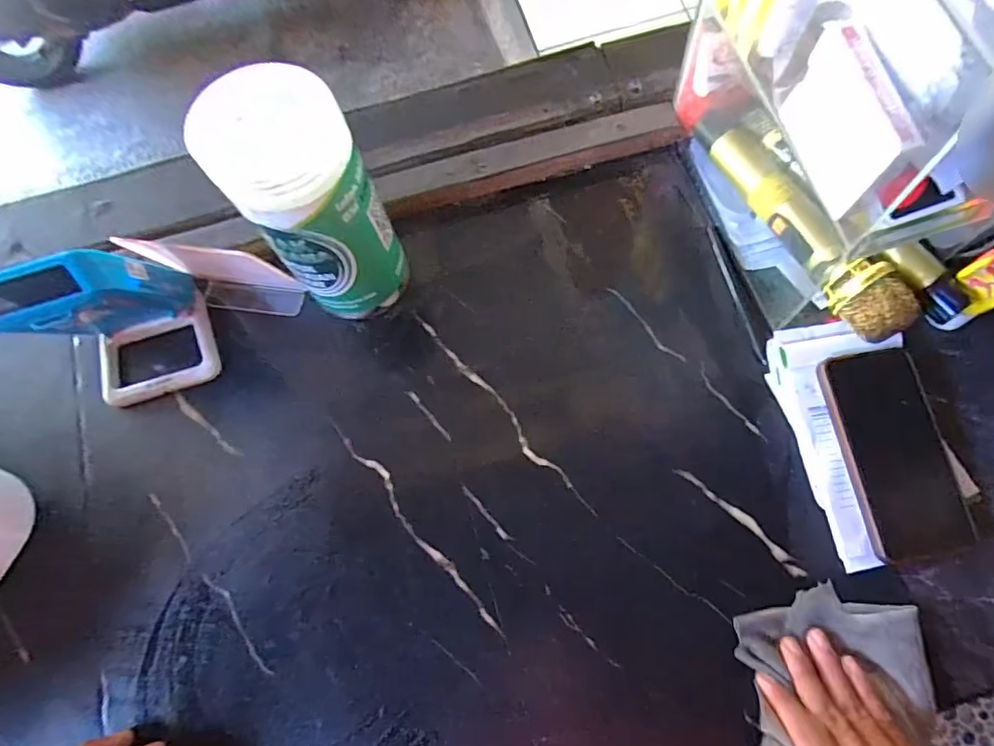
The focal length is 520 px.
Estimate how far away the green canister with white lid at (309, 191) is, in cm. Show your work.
Edge pixels: (217, 78), (402, 293)
Actual size: about 21.8 cm
Size in pixels = sqrt((402 - 217)^2 + (293 - 78)^2) = 284 px
Distance from the camera = focal length * actual size / size in pixels = 520 * 21.8 / 284 = 39.9 cm
